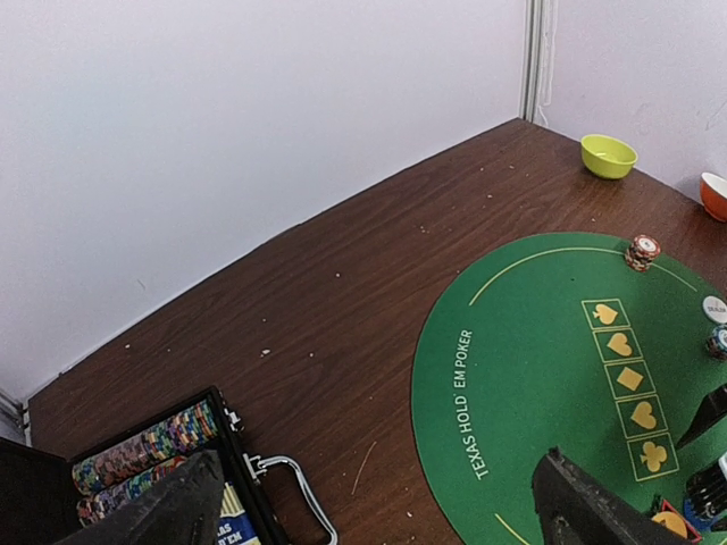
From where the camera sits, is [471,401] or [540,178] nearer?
[471,401]

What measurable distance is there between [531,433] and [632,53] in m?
0.720

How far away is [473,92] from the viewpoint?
678 mm

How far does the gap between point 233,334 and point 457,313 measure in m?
0.268

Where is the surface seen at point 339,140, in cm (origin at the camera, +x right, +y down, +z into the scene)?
(-5.4, -21.8, 55.8)

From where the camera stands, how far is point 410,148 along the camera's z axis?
658 mm

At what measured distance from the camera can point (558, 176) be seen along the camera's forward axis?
0.611m

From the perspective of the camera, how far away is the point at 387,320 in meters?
0.435

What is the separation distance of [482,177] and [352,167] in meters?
0.221

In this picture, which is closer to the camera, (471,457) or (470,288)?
(471,457)

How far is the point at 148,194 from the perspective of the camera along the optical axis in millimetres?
415

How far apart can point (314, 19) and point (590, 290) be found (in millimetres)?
501

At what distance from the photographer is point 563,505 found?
0.243 feet

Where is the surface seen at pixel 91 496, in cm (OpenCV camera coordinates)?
(-27.7, 21.0, 26.3)

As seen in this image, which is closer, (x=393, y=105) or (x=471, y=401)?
(x=471, y=401)

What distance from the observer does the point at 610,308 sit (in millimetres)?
405

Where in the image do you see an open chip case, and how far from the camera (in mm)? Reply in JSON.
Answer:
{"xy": [148, 449], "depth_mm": 299}

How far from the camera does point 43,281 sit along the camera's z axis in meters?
0.365
